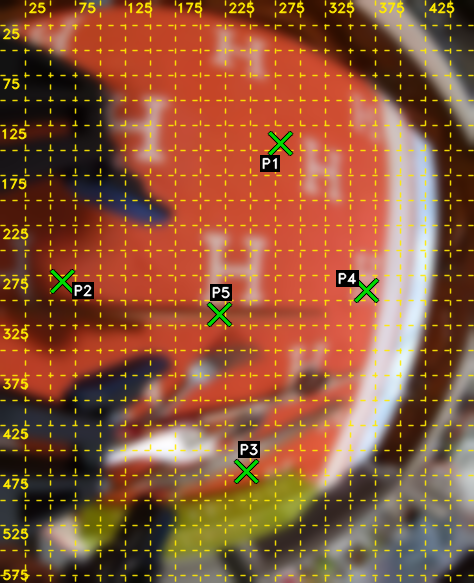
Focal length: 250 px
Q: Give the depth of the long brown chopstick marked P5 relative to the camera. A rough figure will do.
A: Around 17cm.
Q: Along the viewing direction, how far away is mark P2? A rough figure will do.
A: 12cm from the camera.
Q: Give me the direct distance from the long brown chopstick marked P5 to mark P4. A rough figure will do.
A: 16cm
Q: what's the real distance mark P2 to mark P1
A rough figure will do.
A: Somewhere around 17cm.
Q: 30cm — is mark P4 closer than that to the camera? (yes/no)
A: yes
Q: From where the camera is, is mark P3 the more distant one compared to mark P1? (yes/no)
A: yes
